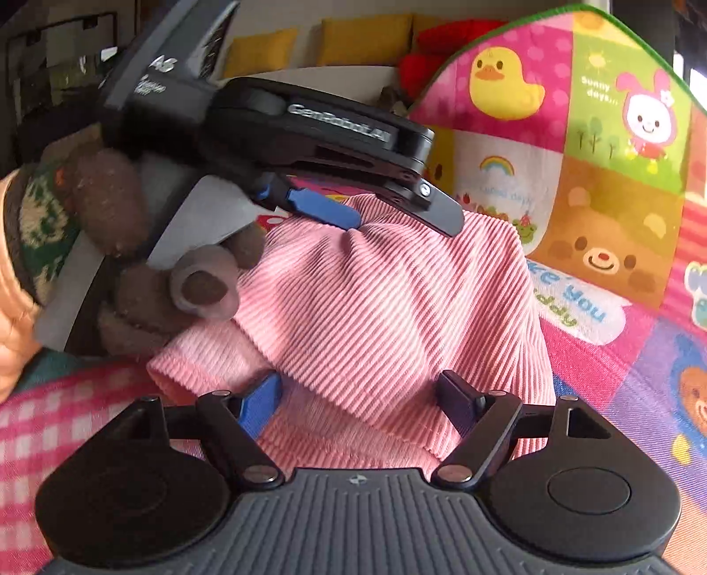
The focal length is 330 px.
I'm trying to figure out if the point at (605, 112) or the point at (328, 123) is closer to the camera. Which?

the point at (328, 123)

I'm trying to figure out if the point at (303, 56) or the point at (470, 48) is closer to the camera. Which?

the point at (470, 48)

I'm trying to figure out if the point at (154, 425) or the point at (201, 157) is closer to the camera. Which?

the point at (154, 425)

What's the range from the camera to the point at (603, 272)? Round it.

0.33 meters

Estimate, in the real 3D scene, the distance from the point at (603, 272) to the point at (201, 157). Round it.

0.43 meters

